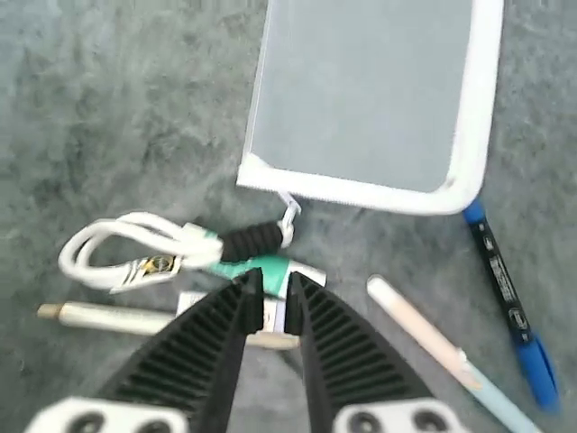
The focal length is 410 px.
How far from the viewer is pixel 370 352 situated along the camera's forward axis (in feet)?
0.317

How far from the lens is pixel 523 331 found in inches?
8.86

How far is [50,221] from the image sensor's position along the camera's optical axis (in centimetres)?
22.5

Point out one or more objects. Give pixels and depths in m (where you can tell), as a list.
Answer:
- wooden pencil (100, 315): 0.220 m
- coiled white cable (136, 249)
- blue marker (509, 308): 0.228 m
- pale pen (433, 347): 0.226 m

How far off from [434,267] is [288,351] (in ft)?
0.313

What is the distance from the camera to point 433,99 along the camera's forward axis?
232 millimetres

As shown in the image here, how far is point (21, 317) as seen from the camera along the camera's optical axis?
22.4cm

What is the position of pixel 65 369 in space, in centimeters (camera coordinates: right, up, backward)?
(-12.8, -8.4, -22.4)

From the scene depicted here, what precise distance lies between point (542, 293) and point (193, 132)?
22.0 centimetres

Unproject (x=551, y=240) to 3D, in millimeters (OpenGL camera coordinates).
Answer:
(147, -14, -236)

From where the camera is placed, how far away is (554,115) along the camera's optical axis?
0.775ft

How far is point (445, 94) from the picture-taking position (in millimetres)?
233

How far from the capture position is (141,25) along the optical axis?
0.753 feet

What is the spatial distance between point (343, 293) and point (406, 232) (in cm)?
5.0

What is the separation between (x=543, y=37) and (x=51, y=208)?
0.296 metres
